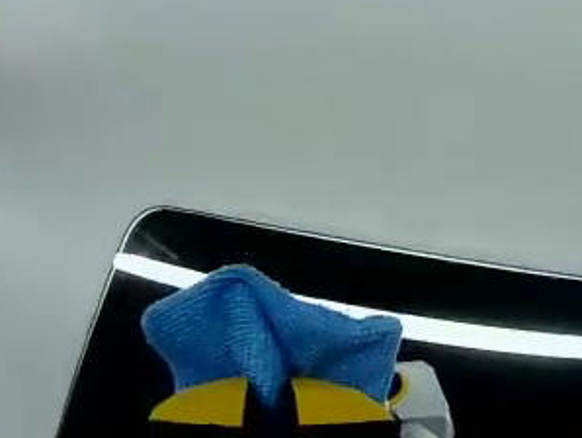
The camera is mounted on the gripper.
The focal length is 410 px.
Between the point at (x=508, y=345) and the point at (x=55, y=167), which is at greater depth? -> the point at (x=55, y=167)
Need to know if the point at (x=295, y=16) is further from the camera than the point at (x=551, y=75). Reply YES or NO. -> YES
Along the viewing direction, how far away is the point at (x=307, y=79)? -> 7.8 in
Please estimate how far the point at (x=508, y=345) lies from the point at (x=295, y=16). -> 7.9 in
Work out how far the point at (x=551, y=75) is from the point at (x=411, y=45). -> 3.0 in
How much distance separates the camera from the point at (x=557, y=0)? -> 7.4 in
